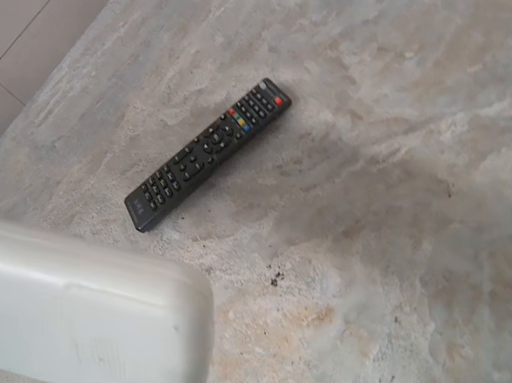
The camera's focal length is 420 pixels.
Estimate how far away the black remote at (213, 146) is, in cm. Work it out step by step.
Physical size ~ 17.4 cm
Endpoints: (131, 219), (279, 89)
Apparent size = sqrt((279 - 131)**2 + (219 - 89)**2) = 197 px
Distance from the camera = focal length * physical size / apparent size = 420 * 17.4 / 197 = 37.1 cm
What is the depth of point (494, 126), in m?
0.292
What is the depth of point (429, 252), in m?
0.273
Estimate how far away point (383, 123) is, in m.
0.334
